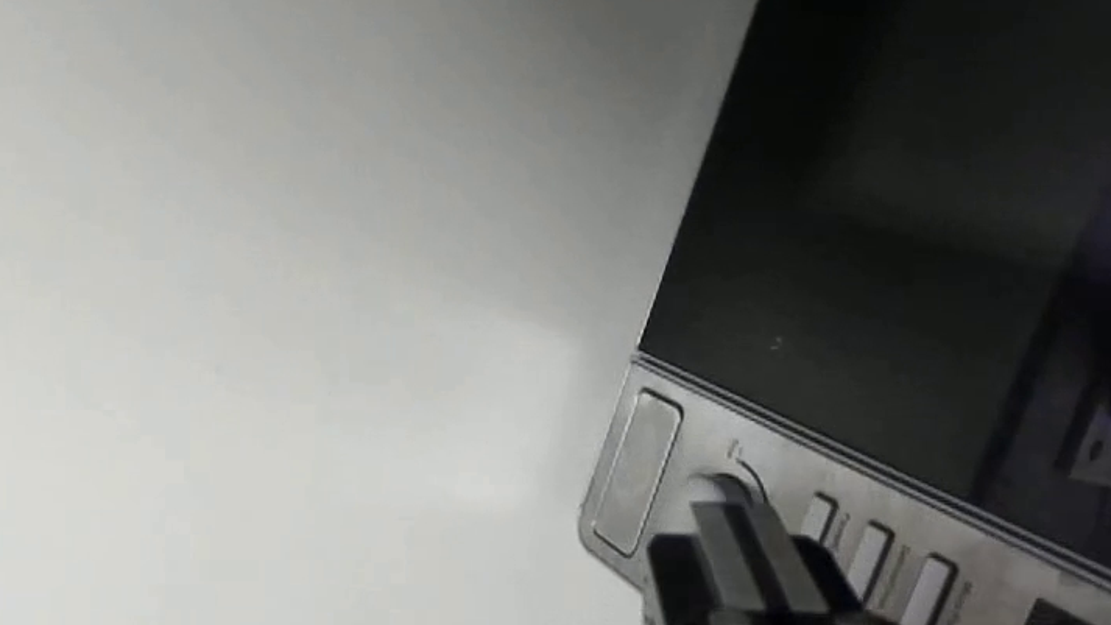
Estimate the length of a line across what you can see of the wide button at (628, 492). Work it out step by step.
Actual size: about 5.8 cm
Opposite edges: (610, 545), (661, 398)
Size in the image = sqrt((661 - 610)^2 + (545 - 398)^2) = 156 px
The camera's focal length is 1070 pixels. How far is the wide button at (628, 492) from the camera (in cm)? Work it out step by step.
Distance from the camera = focal length * actual size / size in the image = 1070 * 5.8 / 156 = 39.8 cm
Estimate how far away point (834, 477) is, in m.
0.320
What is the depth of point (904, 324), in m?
0.311
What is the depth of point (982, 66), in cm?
30.5
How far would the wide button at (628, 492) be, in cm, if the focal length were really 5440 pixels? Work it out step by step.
Distance from the camera = focal length * actual size / size in the image = 5440 * 5.8 / 156 = 202.3 cm
